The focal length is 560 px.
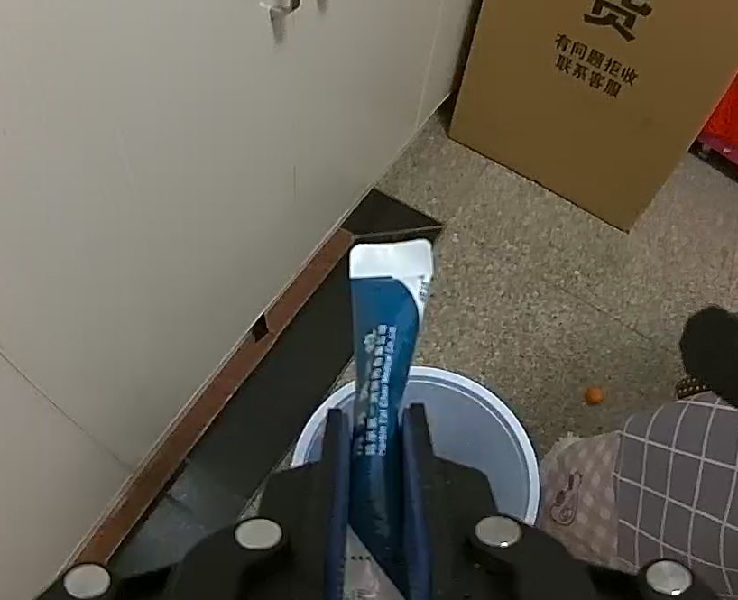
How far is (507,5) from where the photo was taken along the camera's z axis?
2.706 feet

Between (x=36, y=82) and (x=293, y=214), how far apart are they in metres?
0.465

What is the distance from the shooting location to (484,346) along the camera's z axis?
2.933 feet

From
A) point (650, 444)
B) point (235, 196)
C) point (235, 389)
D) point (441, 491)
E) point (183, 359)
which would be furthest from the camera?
point (235, 389)

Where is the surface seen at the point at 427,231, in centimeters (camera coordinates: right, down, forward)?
(10.5, -12.4, 99.8)

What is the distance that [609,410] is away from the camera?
33.61 inches

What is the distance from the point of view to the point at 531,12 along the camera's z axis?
0.812 meters

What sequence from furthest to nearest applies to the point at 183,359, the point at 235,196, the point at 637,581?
the point at 183,359
the point at 235,196
the point at 637,581

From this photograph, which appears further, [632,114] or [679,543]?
[632,114]

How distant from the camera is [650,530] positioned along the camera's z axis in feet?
1.230

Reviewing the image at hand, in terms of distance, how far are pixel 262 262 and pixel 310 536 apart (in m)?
0.648

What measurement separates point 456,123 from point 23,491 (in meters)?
0.988

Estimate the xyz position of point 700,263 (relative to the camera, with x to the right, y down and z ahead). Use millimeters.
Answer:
(709, -75, 1036)

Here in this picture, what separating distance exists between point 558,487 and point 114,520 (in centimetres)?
57.8

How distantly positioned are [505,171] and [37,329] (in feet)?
3.079

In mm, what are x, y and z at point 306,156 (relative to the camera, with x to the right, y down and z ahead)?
(-76, -174, 658)

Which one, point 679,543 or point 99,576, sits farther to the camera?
point 679,543

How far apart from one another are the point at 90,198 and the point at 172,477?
1.697 ft

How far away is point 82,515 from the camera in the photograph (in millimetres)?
582

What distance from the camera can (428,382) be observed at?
0.580m

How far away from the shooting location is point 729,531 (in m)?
0.287

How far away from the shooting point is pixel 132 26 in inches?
12.08
